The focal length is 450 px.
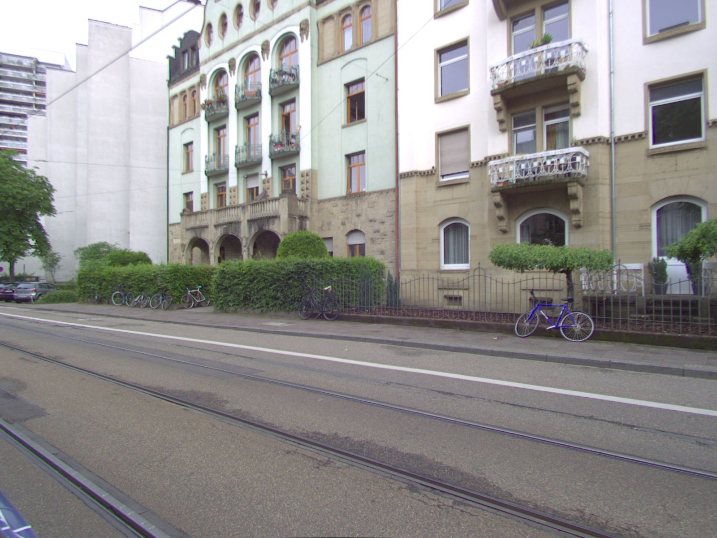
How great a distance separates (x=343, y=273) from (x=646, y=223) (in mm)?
9996

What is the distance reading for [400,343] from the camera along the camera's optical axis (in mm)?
10046

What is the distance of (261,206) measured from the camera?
22.7 meters

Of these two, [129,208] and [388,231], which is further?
[129,208]

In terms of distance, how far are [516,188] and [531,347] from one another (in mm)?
7859

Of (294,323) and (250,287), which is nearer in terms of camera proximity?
(294,323)

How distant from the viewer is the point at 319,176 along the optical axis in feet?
75.2

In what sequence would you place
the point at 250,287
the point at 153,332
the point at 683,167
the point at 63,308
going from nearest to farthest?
the point at 153,332
the point at 683,167
the point at 250,287
the point at 63,308

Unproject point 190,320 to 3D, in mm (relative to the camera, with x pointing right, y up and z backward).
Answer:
(-6121, -1823, -16026)

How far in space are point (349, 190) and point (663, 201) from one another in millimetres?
12858

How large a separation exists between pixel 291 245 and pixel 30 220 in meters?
30.7

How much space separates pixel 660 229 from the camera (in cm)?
1481

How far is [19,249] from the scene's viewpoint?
35429 mm

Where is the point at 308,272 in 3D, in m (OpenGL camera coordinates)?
(-1.69, -0.11, -15.07)

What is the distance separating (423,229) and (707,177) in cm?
947

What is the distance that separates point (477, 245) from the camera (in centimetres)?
1785

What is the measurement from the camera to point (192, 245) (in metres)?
27.6

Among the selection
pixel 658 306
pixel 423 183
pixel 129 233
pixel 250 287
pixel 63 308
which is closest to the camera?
pixel 658 306

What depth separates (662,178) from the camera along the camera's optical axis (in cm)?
1424

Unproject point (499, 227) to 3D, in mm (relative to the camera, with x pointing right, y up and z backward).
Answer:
(5180, 1467, -16683)

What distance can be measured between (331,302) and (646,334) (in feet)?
27.2

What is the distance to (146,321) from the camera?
16.5 m

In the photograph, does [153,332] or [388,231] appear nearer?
[153,332]
